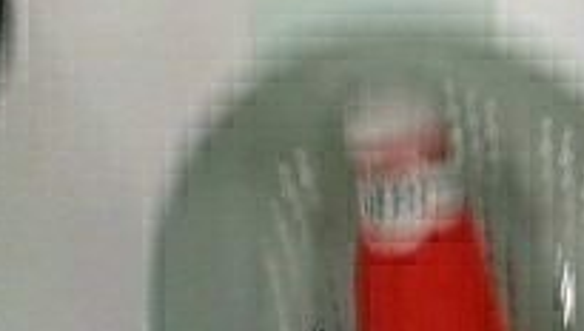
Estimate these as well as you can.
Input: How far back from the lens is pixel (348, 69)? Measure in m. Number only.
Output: 0.321
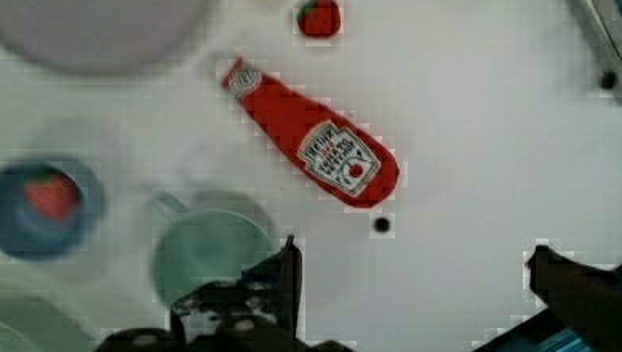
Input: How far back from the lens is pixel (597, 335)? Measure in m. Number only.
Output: 0.132
